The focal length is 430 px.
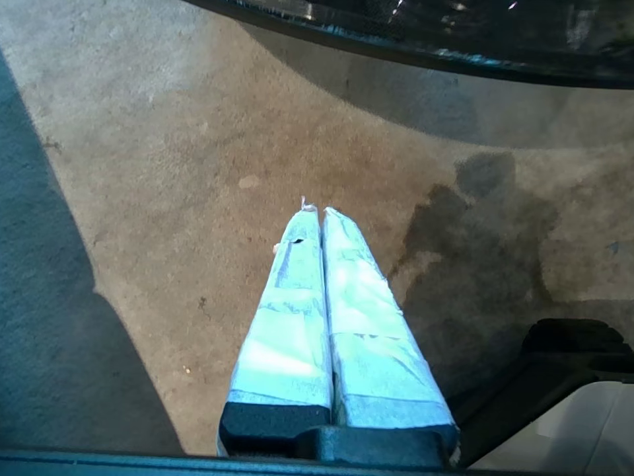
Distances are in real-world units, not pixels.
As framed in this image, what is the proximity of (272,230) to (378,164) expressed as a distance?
168mm

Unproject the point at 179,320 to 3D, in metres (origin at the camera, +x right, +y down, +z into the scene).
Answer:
(-0.189, 0.115, 0.575)

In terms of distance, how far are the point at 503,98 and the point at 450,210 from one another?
0.539 ft

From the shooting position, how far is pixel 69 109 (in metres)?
0.560

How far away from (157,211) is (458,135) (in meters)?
0.418

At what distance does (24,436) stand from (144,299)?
0.266 m

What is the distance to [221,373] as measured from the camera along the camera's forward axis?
58.0 cm

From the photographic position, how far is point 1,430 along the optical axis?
0.567m

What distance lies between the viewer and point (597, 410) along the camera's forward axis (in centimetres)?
38.3

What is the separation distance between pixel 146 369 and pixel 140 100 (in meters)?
0.371

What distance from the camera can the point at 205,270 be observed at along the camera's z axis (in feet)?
1.887

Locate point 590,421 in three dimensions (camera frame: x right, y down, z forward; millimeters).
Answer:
(234, 158, 385)

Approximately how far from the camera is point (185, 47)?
1.860 feet

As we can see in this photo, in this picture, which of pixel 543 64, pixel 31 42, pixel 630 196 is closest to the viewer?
pixel 543 64

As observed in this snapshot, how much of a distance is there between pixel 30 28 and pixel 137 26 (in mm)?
150

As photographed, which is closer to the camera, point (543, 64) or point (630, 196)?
point (543, 64)

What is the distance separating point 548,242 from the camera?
23.68 inches

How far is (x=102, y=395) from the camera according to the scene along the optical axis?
573mm

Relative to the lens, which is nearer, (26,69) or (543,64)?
(543,64)

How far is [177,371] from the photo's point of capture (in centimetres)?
57.7

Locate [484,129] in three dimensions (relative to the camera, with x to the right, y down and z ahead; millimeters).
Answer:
(221, -143, 592)

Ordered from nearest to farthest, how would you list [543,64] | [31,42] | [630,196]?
[543,64] → [31,42] → [630,196]
